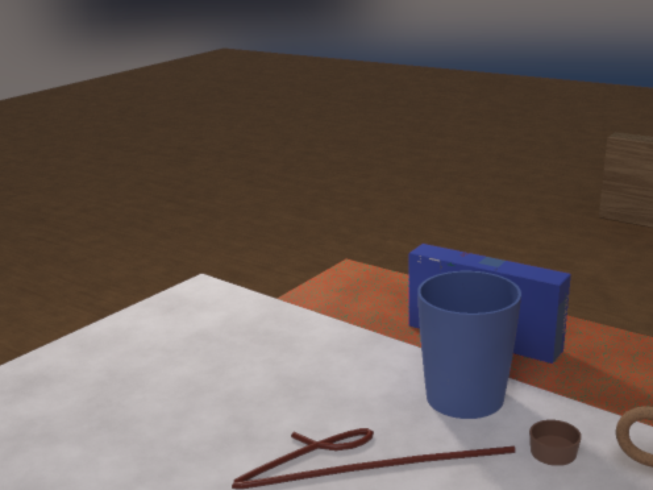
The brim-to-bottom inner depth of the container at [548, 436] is 14 mm.
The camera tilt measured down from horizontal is 22 degrees.
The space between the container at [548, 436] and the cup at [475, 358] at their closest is 48 mm.
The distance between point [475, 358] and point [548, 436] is 89 mm.
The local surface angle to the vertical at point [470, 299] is 4 degrees.
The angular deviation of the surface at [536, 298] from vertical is 0 degrees.
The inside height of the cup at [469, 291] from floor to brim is 105 mm.
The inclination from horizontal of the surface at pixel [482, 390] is 84 degrees.
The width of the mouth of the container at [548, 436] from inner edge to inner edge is 38 mm.
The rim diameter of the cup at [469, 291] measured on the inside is 84 mm.
